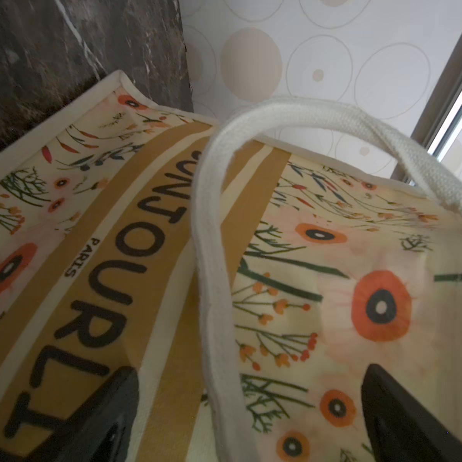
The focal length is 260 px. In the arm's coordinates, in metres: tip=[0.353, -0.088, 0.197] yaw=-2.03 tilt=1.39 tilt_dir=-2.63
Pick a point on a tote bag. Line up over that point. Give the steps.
Tote bag: pixel (164, 275)
Going straight down, the gripper lands at: (125, 349)
Offset right in the image ≈ 0.029 m
Offset up in the image ≈ 0.002 m
Image right, in the arm's axes = (cos(yaw), sin(yaw)) = (cos(-2.03), sin(-2.03)) = (-0.443, -0.896)
Image up, in the arm's axes = (-sin(yaw), cos(yaw)) = (0.896, -0.443)
Move = offset right · image right + offset up · image up = 0.029 · (-0.443, -0.896) + 0.002 · (0.896, -0.443) = (-0.011, -0.027) m
Goal = tip + move = (0.353, -0.088) + (-0.011, -0.027) = (0.342, -0.115) m
Length of the move = √((-0.011)² + (-0.027)²) = 0.029 m
Lined up already (within 0.02 m)? 0.029 ≥ 0.02, so no
